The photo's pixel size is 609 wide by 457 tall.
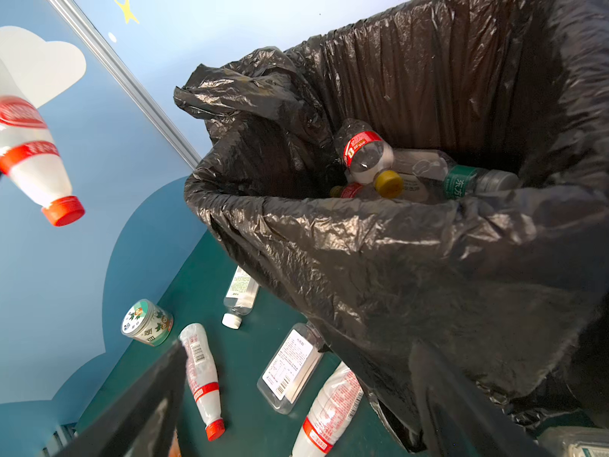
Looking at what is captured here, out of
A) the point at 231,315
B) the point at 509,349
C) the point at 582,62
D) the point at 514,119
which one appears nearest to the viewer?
the point at 582,62

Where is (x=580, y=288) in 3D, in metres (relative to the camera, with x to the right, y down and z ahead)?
(0.112, 0.023, 0.113)

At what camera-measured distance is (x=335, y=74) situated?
0.35 meters

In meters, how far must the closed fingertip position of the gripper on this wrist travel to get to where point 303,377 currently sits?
0.40

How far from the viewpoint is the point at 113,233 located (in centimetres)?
67.1

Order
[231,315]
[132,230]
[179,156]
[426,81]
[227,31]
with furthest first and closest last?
[179,156]
[132,230]
[231,315]
[227,31]
[426,81]

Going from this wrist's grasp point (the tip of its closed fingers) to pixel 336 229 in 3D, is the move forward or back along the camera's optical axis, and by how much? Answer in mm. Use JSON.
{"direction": "forward", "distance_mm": 47}

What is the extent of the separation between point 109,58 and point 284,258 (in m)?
0.76

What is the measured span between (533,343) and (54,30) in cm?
92.3

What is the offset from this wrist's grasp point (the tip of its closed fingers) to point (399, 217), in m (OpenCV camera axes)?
(0.052, -0.050, 0.030)

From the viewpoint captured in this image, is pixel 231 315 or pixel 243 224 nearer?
pixel 243 224

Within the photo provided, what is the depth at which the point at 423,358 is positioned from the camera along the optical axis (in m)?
0.09

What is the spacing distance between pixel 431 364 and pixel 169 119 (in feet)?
2.74

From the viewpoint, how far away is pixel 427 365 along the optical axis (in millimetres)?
87

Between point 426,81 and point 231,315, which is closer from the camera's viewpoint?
point 426,81

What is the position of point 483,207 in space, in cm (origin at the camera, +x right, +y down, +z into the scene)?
(7.6, -0.9, 11.4)

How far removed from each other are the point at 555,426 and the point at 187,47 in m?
0.78

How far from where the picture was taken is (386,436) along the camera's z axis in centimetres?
39.0

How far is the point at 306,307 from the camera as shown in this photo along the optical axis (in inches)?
7.19

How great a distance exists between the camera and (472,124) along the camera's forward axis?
328mm

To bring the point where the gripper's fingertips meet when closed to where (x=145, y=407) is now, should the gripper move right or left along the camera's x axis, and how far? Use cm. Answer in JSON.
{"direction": "left", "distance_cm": 3.9}

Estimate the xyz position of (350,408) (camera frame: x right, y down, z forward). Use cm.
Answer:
(6.4, 24.1, 39.0)

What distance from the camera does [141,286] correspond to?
74.3cm

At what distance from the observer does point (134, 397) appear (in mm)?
71

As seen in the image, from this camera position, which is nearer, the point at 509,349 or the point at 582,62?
the point at 582,62

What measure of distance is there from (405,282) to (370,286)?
0.02 metres

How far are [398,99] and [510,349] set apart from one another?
0.29 metres
